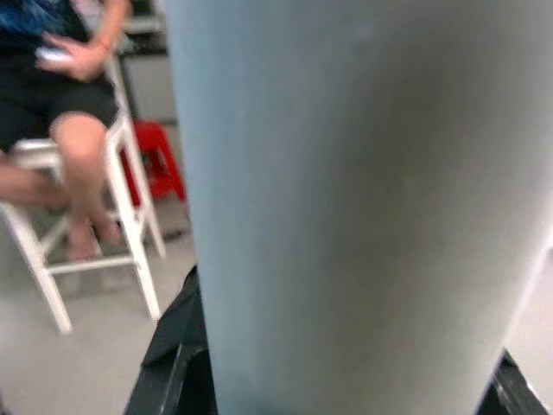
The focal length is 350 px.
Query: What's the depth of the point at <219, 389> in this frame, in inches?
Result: It's roughly 2.6 in from the lens.
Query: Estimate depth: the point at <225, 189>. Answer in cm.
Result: The camera is 5.2 cm from the point at <225, 189>.
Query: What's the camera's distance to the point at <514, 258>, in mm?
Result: It's roughly 51 mm from the lens.
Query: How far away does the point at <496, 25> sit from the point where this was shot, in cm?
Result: Depth: 4.2 cm.
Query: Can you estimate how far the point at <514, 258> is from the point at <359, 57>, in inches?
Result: My estimate is 1.5 in.
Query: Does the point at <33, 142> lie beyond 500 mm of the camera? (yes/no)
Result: Yes
